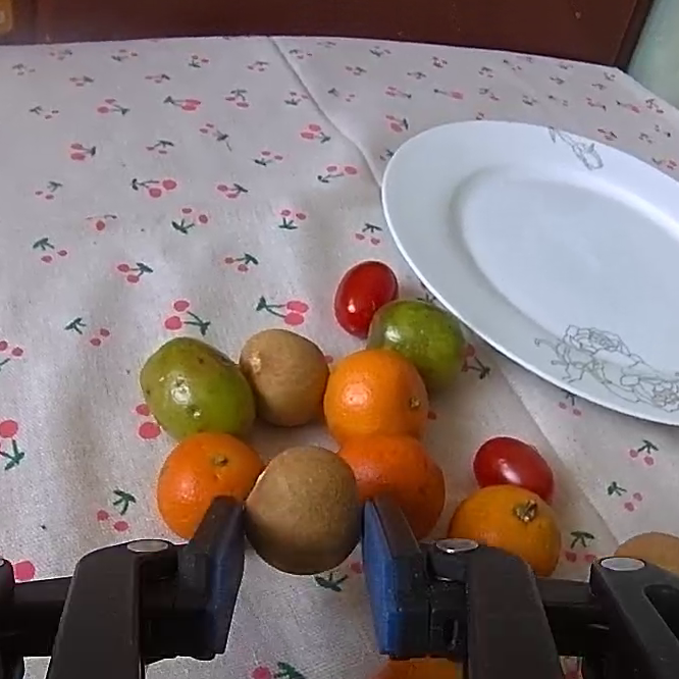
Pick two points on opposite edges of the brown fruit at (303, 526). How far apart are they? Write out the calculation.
Actual size ~ 2.5 cm
Edge pixels: (296, 448), (308, 574)
Apparent size = sqrt((308 - 296)**2 + (574 - 448)**2) = 127 px
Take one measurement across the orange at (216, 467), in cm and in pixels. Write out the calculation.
Actual size ~ 2.8 cm
Edge pixels: (158, 509), (248, 445)
Apparent size = sqrt((248 - 158)**2 + (509 - 445)**2) = 110 px
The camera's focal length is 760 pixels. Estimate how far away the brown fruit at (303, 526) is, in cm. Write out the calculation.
Depth = focal length * actual size / apparent size = 760 * 2.5 / 127 = 15.0 cm
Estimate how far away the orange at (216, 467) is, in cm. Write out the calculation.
Depth = focal length * actual size / apparent size = 760 * 2.8 / 110 = 19.3 cm
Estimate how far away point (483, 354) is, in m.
0.265
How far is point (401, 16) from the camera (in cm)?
47.1
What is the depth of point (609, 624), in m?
0.085
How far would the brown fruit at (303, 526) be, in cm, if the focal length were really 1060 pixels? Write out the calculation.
Depth = focal length * actual size / apparent size = 1060 * 2.5 / 127 = 20.9 cm
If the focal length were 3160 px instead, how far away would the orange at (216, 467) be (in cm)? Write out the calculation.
Depth = focal length * actual size / apparent size = 3160 * 2.8 / 110 = 80.4 cm
